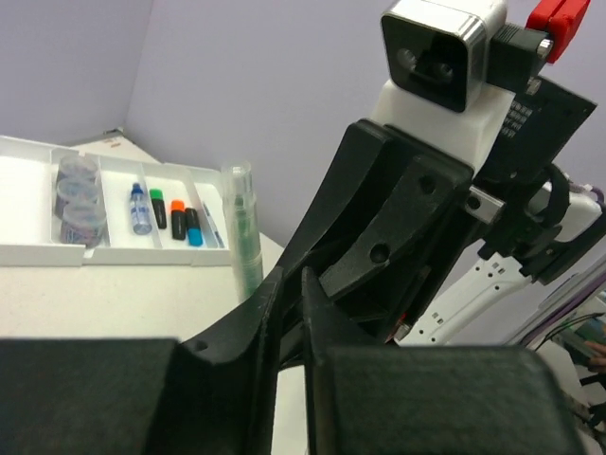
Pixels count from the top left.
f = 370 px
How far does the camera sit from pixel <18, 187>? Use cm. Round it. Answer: approx. 61 cm
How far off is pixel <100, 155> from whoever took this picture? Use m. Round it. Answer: approx. 0.73 m
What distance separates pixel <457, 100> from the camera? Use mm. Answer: approx. 149 mm
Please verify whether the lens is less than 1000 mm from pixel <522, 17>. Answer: yes
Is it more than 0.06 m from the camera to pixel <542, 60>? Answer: yes
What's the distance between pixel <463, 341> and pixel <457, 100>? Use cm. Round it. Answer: approx. 78 cm
